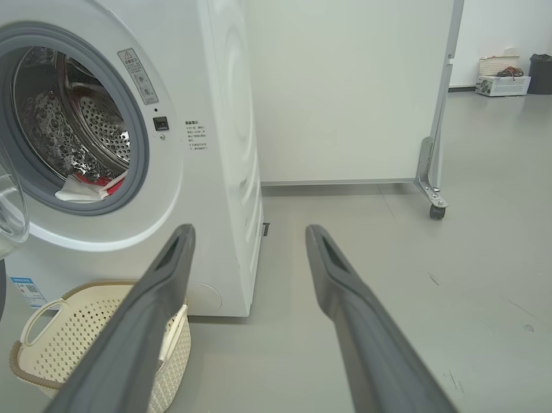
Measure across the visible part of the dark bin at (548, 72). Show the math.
Physical size: about 28.1 cm
Opposite edges: (546, 94), (550, 55)
Size in the image = sqrt((550 - 546)^2 + (94 - 55)^2) = 39 px
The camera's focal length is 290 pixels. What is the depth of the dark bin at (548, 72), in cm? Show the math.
Distance = focal length * physical size / size in the image = 290 * 28.1 / 39 = 208.9 cm
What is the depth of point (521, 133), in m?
1.579
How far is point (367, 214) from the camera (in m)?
1.042
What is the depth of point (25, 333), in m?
0.512
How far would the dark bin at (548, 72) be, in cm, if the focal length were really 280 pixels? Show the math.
Distance = focal length * physical size / size in the image = 280 * 28.1 / 39 = 201.7 cm
